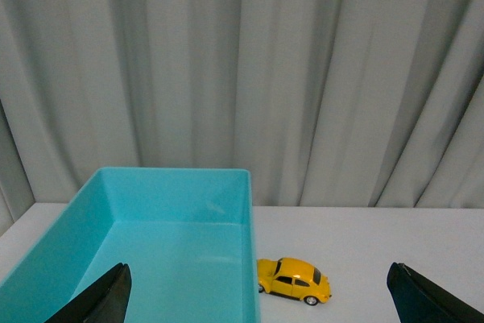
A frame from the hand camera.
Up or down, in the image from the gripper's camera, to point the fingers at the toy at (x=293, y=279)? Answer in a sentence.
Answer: Go down to aim at the toy at (x=293, y=279).
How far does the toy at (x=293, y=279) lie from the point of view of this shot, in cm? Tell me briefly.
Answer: Around 39.9cm.
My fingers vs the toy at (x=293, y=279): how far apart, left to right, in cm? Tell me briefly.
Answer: Close to 7.5cm to the right.
